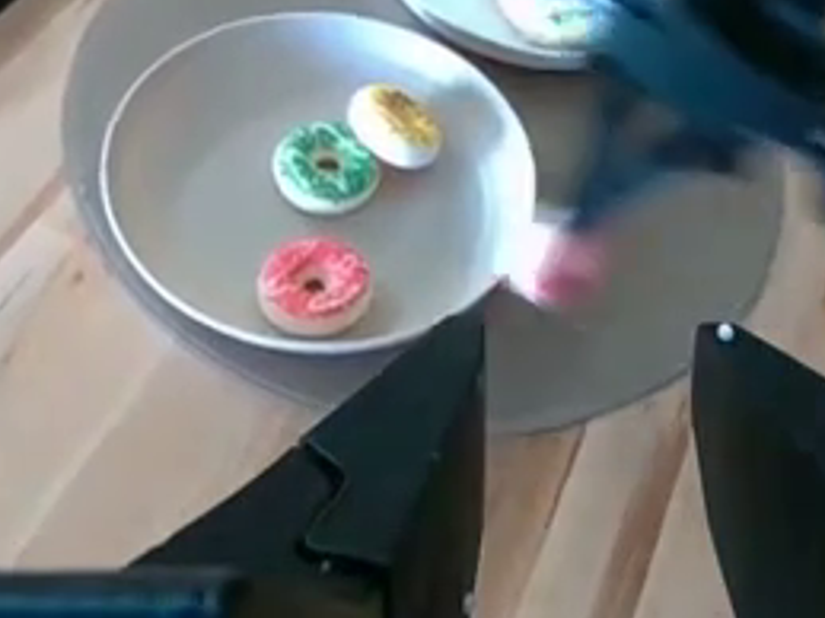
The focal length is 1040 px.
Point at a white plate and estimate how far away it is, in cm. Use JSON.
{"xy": [265, 74], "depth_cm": 53.1}
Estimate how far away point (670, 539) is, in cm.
43.6
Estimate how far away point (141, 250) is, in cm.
44.4
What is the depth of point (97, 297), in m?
0.455
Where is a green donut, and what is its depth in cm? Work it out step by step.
Location: (329, 173)
Endpoints: (289, 134), (358, 204)
Size in pixels = sqrt((358 - 289)**2 + (204 - 134)**2) = 98 px
Actual size ~ 4.9 cm
Distance from the camera = focal length * actual size / size in pixels = 1040 * 4.9 / 98 = 52.0 cm
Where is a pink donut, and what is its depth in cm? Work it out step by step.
Location: (313, 285)
Endpoints: (259, 286), (371, 286)
Size in pixels = 371 - 259 = 112 px
Actual size ~ 4.8 cm
Distance from the camera = focal length * actual size / size in pixels = 1040 * 4.8 / 112 = 44.6 cm
